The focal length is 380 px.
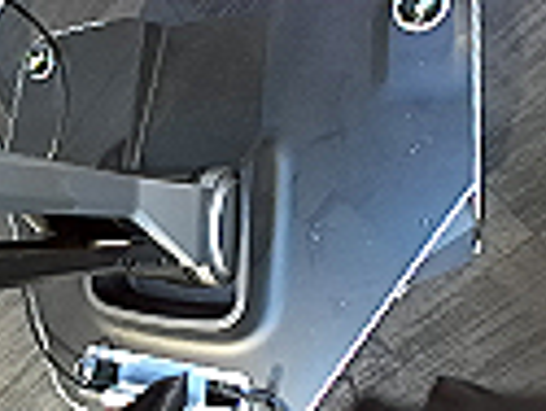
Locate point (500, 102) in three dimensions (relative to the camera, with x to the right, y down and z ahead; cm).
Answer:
(36.2, -16.4, 63.4)

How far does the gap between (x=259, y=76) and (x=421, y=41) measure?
17.9cm

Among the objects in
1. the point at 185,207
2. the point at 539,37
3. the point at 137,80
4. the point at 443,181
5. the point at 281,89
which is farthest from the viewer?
the point at 539,37

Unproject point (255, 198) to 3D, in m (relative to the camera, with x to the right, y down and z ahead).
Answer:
(-0.020, -0.007, 0.424)

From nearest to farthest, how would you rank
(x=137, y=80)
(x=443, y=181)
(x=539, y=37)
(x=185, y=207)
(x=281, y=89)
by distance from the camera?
(x=185, y=207) → (x=443, y=181) → (x=281, y=89) → (x=137, y=80) → (x=539, y=37)

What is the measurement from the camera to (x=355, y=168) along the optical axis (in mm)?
405

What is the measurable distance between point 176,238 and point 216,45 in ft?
1.108

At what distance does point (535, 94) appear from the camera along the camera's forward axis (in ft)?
2.034

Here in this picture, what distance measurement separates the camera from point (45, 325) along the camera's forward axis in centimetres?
49.1

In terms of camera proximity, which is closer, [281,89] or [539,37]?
[281,89]

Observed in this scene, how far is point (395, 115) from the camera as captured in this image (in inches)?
15.86

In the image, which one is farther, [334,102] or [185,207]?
[334,102]

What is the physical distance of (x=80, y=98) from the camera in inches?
21.40

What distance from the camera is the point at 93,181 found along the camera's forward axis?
0.781 ft

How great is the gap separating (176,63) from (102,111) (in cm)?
12.8

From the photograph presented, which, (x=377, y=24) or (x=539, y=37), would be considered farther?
(x=539, y=37)

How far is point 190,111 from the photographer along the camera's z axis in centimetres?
51.8

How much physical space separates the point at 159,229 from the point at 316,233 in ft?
0.570

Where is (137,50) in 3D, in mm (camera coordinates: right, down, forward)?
(-194, -222, 535)

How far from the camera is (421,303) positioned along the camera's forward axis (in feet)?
2.141

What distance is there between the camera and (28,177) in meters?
0.194

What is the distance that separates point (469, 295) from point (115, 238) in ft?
1.879

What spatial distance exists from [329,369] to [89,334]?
299 millimetres
